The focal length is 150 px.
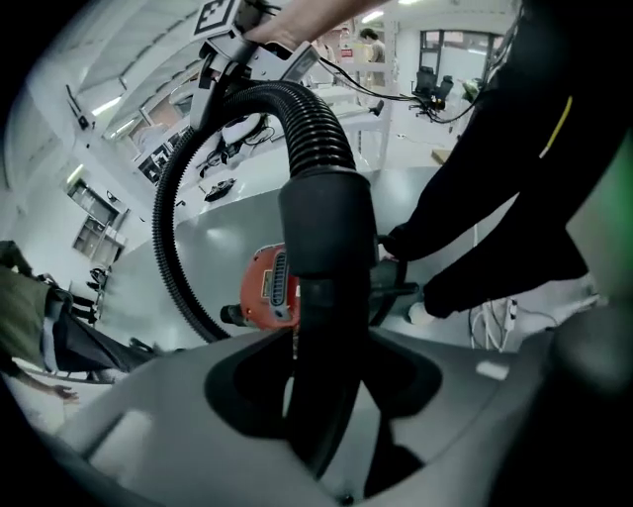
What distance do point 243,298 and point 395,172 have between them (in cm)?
124.4

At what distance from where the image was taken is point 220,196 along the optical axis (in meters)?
1.383

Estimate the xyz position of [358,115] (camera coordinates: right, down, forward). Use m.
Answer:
(0.260, -0.976, 0.828)

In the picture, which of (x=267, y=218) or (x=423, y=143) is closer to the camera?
(x=267, y=218)

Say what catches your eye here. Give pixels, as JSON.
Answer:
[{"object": "vacuum hose", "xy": [315, 124]}, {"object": "smooth cuff", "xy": [326, 227]}]

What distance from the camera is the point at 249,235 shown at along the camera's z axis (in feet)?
3.026

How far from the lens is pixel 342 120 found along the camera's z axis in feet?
2.646

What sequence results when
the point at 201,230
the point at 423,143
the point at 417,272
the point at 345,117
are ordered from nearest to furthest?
the point at 417,272, the point at 345,117, the point at 201,230, the point at 423,143

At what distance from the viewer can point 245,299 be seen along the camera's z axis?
0.289 meters

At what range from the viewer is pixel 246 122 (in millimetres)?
684

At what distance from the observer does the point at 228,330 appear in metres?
0.672

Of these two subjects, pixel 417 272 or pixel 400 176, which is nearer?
pixel 417 272

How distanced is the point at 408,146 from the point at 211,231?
8.652 ft

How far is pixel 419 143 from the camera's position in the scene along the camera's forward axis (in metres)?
1.745

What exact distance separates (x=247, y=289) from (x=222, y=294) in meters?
0.657

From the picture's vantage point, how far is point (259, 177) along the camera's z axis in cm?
145.8

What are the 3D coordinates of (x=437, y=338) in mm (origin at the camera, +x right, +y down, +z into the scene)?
(537, 399, 535)

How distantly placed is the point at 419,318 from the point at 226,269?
1.083m
